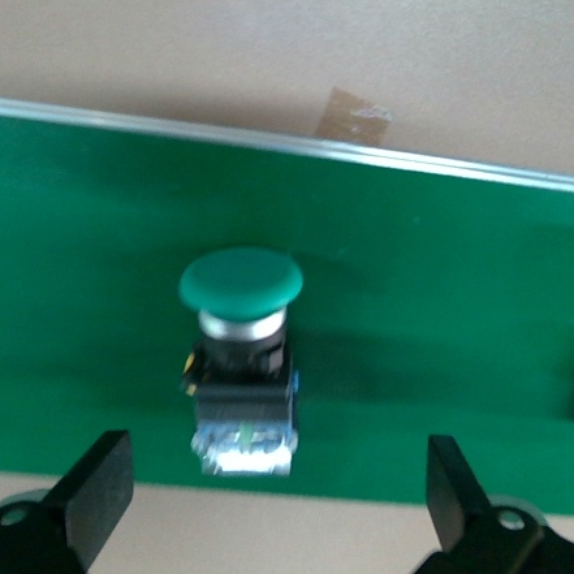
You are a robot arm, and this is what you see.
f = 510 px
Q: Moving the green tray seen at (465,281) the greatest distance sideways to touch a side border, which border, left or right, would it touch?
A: Left.
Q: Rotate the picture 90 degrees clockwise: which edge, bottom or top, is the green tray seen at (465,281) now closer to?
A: Bottom.
